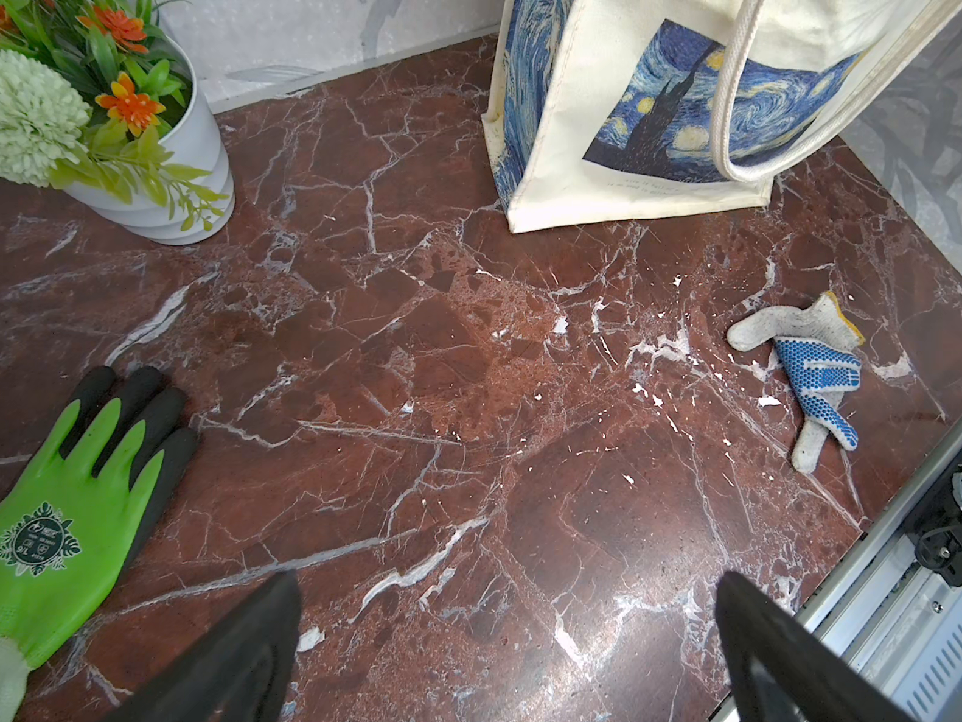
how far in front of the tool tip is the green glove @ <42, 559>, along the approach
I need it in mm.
130
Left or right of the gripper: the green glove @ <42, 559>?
left
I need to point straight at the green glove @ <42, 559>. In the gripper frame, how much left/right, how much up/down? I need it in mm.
321 left, then 149 down
